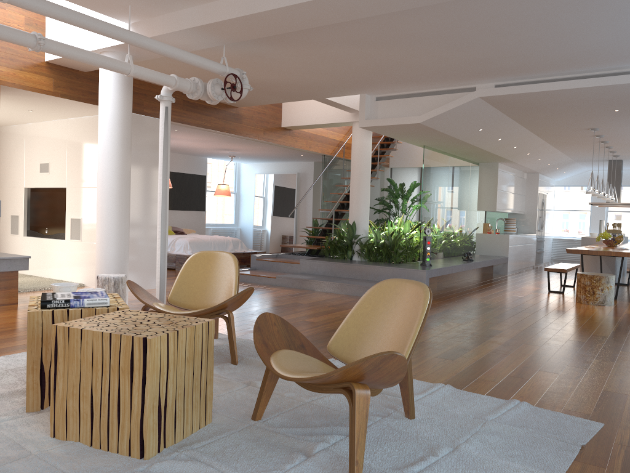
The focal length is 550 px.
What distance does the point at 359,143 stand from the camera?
28.4 ft

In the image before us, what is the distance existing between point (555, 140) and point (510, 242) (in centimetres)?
237

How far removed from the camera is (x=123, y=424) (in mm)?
2315

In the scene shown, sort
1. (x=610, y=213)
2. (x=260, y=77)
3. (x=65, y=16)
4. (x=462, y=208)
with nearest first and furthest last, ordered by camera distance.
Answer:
(x=65, y=16) < (x=260, y=77) < (x=462, y=208) < (x=610, y=213)

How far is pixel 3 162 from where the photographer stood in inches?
334

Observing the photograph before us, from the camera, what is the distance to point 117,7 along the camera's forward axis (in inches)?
187

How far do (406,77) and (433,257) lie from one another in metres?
3.91

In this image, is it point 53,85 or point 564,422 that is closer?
point 564,422

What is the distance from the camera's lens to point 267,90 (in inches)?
287

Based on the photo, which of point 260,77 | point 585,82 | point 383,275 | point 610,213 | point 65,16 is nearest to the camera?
point 65,16

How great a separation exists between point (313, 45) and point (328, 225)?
16.7 feet

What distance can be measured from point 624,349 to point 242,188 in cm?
1084

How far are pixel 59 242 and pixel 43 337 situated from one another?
537 centimetres

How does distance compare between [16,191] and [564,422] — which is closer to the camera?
[564,422]

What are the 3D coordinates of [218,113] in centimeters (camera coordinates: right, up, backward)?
(-144, 184, -818)

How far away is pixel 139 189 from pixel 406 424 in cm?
531

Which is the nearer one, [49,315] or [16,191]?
[49,315]

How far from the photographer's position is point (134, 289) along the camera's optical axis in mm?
3900

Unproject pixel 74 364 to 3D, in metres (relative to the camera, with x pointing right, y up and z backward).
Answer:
(-1.06, -0.57, -2.41)

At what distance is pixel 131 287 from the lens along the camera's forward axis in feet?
12.7

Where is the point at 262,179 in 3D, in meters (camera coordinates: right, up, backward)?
(-1.33, 1.43, -13.75)

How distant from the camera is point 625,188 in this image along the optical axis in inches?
567

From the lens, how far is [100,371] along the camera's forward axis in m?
2.35
